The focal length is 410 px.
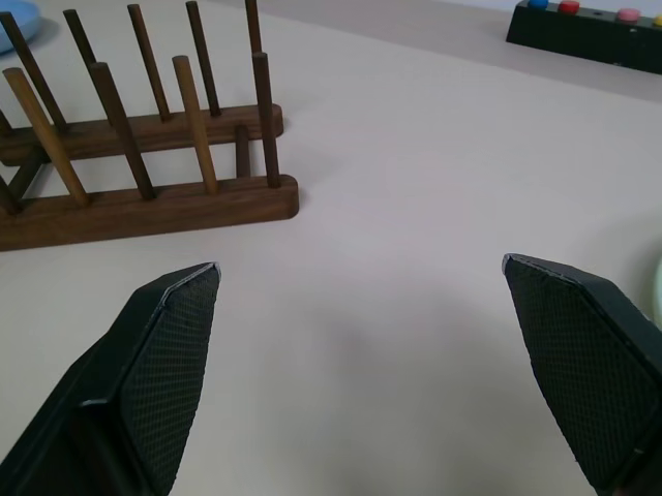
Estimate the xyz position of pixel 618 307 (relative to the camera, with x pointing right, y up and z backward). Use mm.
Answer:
(49, -10, -68)

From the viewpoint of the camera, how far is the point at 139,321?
67 millimetres

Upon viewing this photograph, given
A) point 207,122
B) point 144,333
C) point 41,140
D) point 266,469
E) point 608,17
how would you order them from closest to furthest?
1. point 144,333
2. point 266,469
3. point 41,140
4. point 207,122
5. point 608,17

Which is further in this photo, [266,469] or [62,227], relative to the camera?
[62,227]

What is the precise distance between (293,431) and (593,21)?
50.3 centimetres

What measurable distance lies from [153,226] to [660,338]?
23.9 centimetres

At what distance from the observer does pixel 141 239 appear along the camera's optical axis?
24.9 centimetres

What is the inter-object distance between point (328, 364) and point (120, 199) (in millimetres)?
158

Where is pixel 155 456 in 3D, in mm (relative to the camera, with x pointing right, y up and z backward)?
(-28, -34, -66)

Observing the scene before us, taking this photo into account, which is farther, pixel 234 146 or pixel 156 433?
pixel 234 146

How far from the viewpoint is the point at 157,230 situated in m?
0.244

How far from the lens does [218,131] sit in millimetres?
308

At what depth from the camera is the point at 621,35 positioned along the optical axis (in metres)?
0.419

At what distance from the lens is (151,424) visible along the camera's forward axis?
0.210 ft

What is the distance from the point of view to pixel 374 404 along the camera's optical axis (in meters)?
0.163

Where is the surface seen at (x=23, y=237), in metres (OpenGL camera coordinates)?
(-0.177, 0.006, -0.235)

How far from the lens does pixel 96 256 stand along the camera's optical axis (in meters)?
0.241

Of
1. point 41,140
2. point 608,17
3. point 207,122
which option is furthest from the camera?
point 608,17

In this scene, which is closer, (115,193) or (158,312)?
(158,312)

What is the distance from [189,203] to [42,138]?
77mm

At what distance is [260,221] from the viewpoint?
0.251 metres

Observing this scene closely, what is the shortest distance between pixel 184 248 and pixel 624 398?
0.222 meters

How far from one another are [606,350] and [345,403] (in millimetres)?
116
